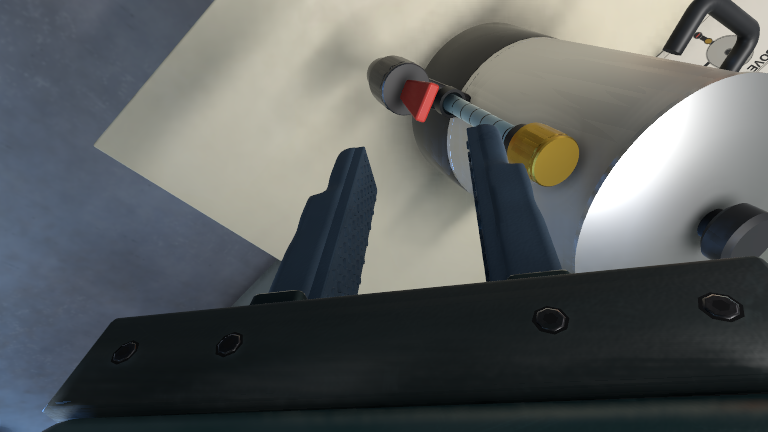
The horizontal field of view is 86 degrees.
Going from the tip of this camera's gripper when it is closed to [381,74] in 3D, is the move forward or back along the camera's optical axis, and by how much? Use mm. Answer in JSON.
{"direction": "forward", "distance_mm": 141}

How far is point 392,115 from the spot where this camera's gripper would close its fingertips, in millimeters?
320

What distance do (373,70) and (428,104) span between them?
69 millimetres

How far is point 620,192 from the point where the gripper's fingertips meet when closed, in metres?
0.144

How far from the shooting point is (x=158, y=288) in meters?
1.329

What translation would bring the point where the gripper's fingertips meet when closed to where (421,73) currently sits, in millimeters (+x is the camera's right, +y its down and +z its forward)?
(14, -81, 139)

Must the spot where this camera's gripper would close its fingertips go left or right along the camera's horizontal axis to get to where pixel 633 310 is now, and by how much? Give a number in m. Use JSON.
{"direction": "right", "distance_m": 0.021}

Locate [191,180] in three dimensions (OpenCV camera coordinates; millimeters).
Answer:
(-199, -37, 423)

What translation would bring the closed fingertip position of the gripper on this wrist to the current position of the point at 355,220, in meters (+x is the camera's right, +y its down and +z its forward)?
(-0.021, 0.022, -0.028)

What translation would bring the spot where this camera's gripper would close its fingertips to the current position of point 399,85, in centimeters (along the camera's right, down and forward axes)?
(-0.2, -7.2, 13.9)

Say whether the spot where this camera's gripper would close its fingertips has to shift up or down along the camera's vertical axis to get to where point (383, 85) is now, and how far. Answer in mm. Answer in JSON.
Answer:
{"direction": "up", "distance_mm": 71}

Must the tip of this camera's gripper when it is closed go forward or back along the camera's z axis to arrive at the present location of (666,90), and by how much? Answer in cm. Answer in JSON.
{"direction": "forward", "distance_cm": 8.0}

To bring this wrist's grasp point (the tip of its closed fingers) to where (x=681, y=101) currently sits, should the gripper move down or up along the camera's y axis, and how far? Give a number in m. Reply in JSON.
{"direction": "up", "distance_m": 0.040}

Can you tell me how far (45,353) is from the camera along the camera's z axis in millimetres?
1317

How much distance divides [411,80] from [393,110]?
0.085 feet

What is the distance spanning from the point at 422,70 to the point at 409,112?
0.030 meters

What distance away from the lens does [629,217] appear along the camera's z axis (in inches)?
9.32

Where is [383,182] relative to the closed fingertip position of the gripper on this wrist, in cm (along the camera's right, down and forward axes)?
(-1.4, -2.0, 34.4)

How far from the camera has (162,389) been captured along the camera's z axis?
0.064 metres

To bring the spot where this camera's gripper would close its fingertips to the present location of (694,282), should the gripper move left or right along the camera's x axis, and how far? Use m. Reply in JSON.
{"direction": "right", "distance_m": 0.030}
